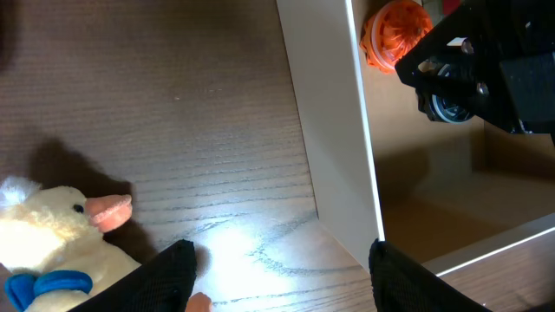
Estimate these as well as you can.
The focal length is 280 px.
Input: Give the end-effector-frame move to the orange toy at (397, 26), all three parts. Answer in a sentence.
Output: For the tool tip to get to the orange toy at (397, 26), move it 8.8 cm right, 6.7 cm up and 15.9 cm forward.
